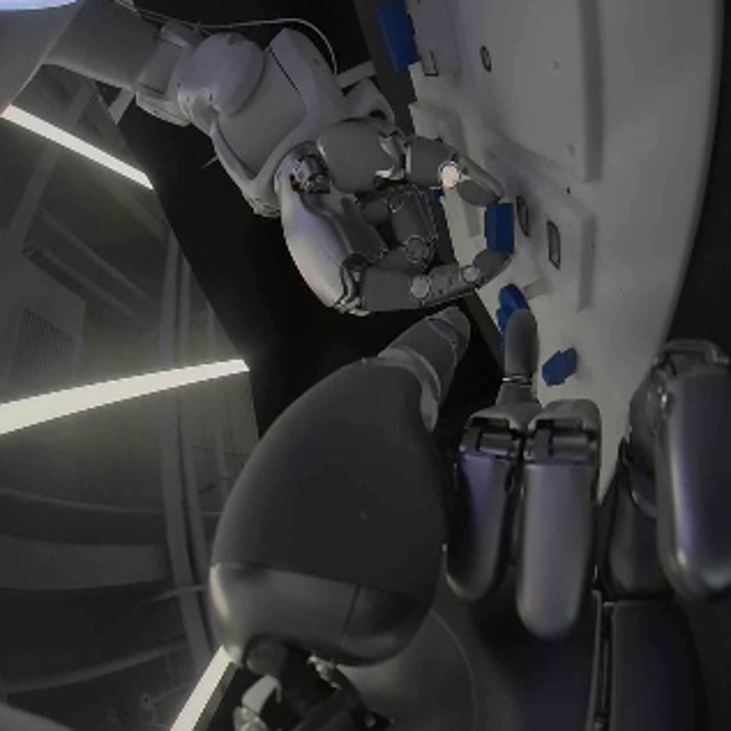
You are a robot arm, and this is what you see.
Question: 2.6 inches — is the spot at pixel (524, 155) closer than that to the camera? True or false?
Answer: false

Question: Where along the depth axis is the spot at pixel (425, 26), counting from the camera? Report lengths in inches. Just the number.
Answer: 7.3

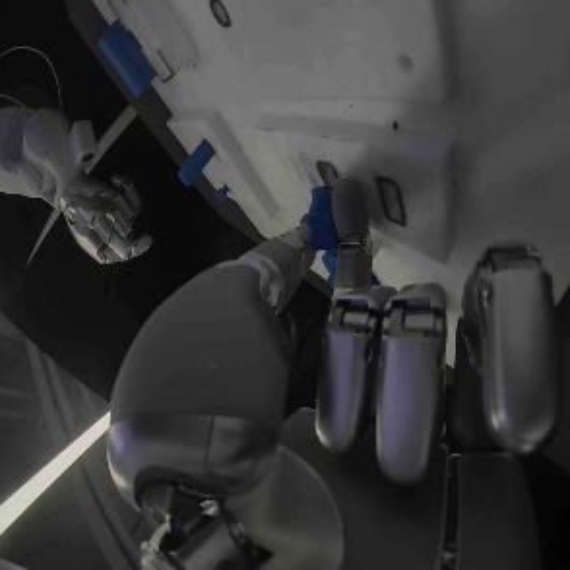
Question: 6 inches — is the spot at pixel (444, 156) closer than that to the camera? True or false?
Answer: true

Question: Where along the depth axis is the spot at pixel (202, 55), counting from the camera? Report lengths in inches. Just the number.
Answer: 5.5

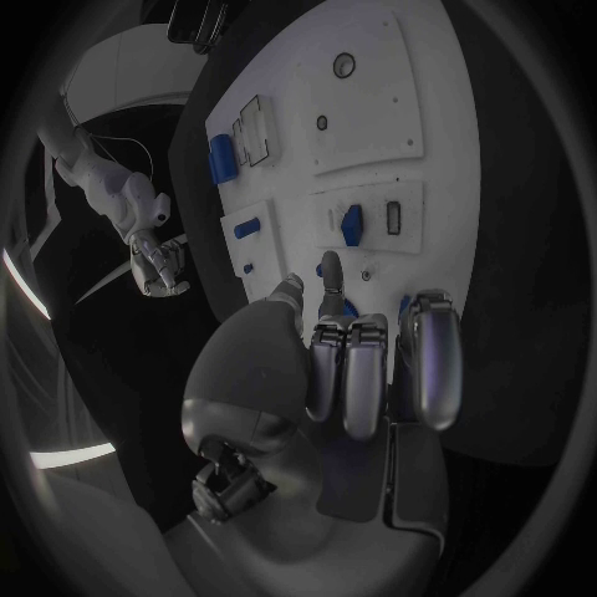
Question: 10 inches — is the spot at pixel (382, 304) closer than that to the camera? True or false?
Answer: true

Question: Where along the depth axis is the spot at pixel (238, 178), counting from the camera? Report lengths in inches. Just the number.
Answer: 9.4

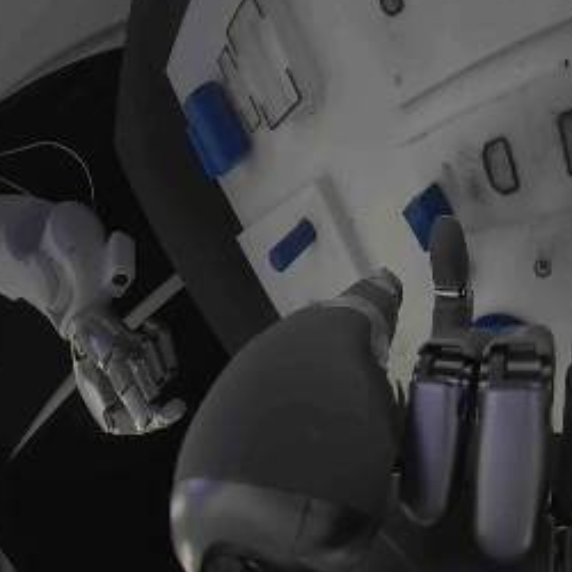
Question: 7.5 inches — is the spot at pixel (552, 62) closer than that to the camera? True or false?
Answer: true

Question: Where along the depth axis is the spot at pixel (545, 181), counting from the camera? Report lengths in inches. Just the number.
Answer: 4.0

